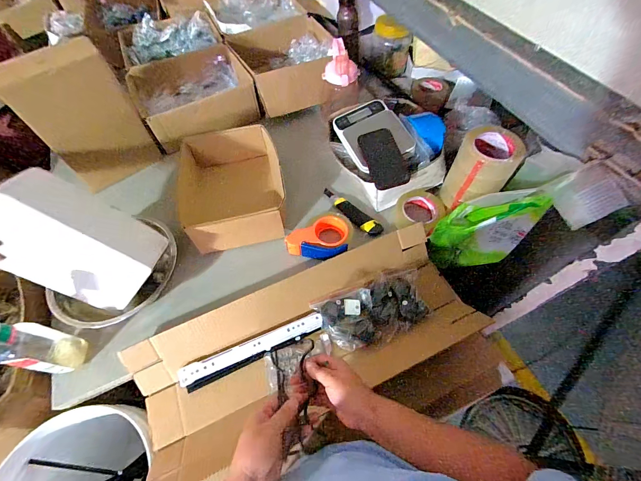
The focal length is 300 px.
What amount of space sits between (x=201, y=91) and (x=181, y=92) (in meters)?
0.062

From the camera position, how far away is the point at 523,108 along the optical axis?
0.543 meters

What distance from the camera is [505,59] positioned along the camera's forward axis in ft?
1.793

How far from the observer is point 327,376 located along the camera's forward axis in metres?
0.438

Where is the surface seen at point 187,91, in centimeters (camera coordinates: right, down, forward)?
(-42.4, -47.3, 95.6)

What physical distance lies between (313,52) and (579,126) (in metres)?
0.866

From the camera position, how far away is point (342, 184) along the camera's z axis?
31.16 inches

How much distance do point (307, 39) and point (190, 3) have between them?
44.5 cm

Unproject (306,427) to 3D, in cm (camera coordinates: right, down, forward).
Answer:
(-2.0, 27.0, 43.3)

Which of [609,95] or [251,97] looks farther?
[251,97]

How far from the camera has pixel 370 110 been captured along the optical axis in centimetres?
79.1

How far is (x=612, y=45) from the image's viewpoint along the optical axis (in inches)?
16.06

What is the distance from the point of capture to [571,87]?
0.460 meters

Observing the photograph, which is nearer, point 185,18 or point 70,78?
point 70,78

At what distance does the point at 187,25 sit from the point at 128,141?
55.7 cm

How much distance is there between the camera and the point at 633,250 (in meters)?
0.478

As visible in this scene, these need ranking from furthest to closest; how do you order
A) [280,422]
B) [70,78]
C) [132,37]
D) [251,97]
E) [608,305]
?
[132,37] → [251,97] → [70,78] → [608,305] → [280,422]

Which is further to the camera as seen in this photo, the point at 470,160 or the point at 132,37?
the point at 132,37

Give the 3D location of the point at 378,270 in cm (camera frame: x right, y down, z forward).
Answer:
(13.0, 6.7, 67.0)

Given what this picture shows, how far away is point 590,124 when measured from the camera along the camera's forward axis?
1.478 feet

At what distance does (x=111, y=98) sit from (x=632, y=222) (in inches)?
41.77

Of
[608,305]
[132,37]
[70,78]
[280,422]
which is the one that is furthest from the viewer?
[132,37]

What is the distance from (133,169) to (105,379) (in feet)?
1.758
